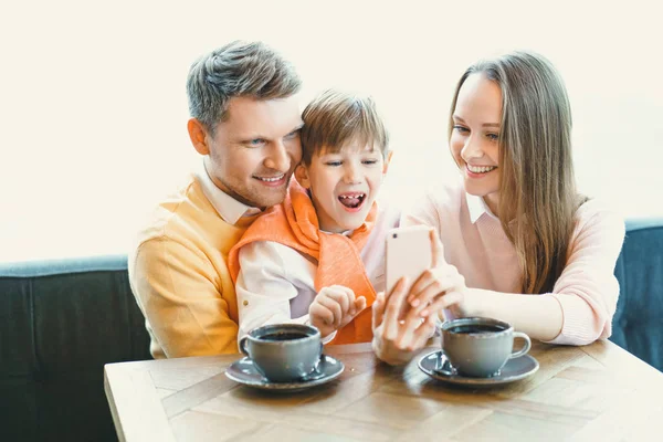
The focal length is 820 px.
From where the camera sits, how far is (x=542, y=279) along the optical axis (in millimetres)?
1781

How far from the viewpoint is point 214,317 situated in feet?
5.63

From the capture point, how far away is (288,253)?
1745 mm

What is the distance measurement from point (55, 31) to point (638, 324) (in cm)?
190

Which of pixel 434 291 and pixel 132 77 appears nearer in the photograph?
pixel 434 291

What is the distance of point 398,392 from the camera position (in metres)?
1.28

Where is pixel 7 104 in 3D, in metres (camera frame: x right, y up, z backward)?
(-0.98, 0.35, -2.46)

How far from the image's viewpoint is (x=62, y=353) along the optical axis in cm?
206

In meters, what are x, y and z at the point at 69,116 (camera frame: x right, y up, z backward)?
(-0.80, 0.32, -2.49)

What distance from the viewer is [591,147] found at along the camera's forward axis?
3047 millimetres

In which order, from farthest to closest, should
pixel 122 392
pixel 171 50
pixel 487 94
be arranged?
pixel 171 50
pixel 487 94
pixel 122 392

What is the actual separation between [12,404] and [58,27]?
1.10 metres

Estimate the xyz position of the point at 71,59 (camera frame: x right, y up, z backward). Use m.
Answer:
(-0.78, 0.48, -2.44)

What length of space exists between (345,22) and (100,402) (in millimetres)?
1347

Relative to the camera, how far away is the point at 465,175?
1.82 metres

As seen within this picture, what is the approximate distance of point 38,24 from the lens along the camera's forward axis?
7.89ft

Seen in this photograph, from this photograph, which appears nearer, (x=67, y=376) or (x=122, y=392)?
(x=122, y=392)

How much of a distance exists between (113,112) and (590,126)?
1.71 meters

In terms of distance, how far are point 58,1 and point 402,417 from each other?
1786 mm

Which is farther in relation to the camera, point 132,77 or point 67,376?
point 132,77

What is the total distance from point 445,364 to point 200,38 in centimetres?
148

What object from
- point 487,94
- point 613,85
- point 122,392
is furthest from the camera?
point 613,85

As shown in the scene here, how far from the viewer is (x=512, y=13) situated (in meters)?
2.76
